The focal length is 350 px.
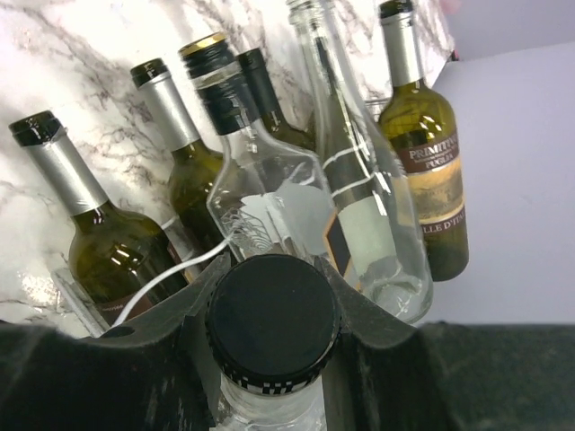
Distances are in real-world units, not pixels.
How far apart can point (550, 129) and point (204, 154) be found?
49.9 cm

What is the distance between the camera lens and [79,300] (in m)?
0.304

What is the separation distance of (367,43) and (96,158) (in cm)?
39.4

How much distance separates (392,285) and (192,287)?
27.7cm

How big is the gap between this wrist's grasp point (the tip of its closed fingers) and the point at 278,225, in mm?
78

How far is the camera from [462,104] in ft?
2.056

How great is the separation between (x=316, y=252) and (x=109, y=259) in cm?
15.0

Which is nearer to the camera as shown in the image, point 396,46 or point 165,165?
point 396,46

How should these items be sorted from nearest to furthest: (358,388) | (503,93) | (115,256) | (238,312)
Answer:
(358,388), (238,312), (115,256), (503,93)

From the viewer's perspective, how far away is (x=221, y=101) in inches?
7.89

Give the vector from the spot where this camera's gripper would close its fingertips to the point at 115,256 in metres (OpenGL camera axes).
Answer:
(-0.121, -0.008, -0.106)

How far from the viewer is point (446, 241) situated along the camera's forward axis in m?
0.370

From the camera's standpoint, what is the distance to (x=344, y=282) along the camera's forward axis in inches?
4.30

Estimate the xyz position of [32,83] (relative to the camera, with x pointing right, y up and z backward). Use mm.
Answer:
(-192, 100, -260)

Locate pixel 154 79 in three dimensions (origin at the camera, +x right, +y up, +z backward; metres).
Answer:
(-0.103, 0.105, -0.265)

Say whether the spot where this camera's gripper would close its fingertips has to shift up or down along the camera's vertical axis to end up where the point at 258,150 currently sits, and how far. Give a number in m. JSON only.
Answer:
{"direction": "up", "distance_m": 0.061}

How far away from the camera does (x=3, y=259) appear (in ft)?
0.869

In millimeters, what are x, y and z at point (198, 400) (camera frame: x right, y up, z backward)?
(-22, -44, -83)

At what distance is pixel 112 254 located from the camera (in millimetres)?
254

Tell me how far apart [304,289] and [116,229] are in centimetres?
20.8

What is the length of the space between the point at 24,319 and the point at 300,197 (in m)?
0.246

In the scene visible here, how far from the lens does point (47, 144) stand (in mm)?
224

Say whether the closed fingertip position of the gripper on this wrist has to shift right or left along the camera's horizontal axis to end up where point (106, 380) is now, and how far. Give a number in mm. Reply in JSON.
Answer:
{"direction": "left", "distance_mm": 20}

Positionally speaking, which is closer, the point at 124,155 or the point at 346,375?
the point at 346,375

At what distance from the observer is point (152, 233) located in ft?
0.900

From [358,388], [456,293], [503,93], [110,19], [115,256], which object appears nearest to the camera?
[358,388]

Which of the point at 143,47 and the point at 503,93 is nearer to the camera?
the point at 143,47
